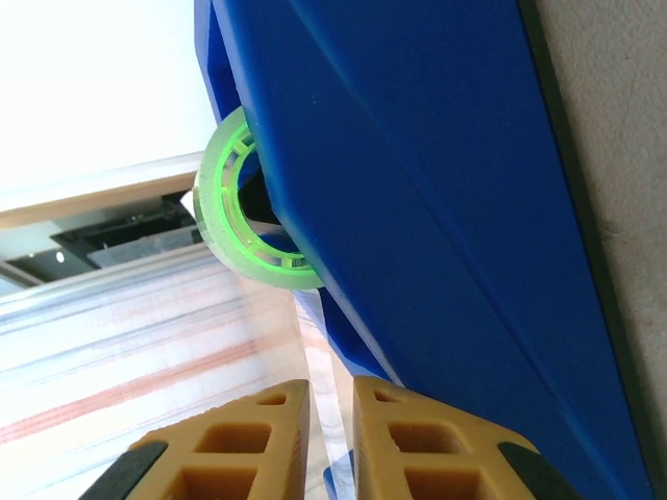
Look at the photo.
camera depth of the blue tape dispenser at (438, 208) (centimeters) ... 8
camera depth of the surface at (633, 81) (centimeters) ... 8
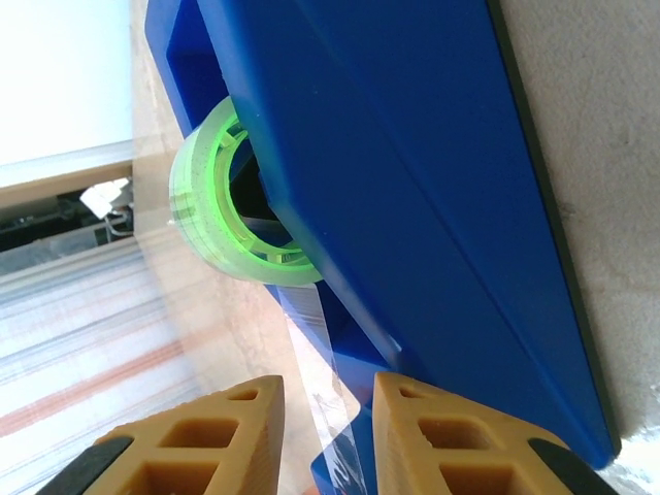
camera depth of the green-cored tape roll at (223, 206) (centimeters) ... 8
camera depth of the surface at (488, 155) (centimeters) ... 9
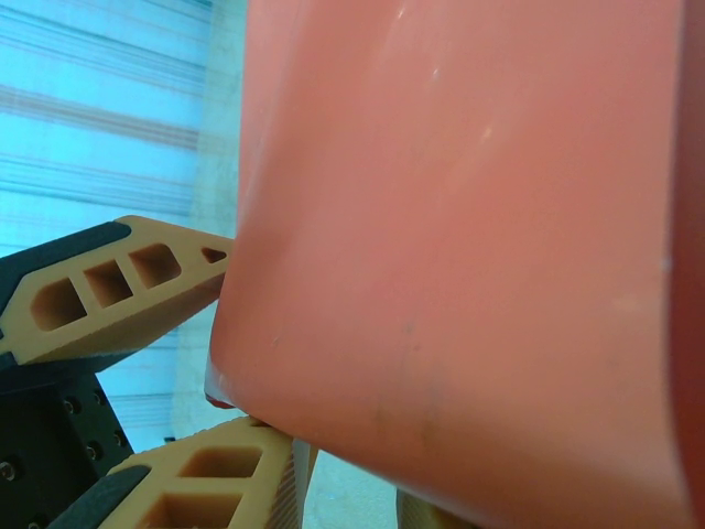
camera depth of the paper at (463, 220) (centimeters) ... 5
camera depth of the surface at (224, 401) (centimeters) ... 10
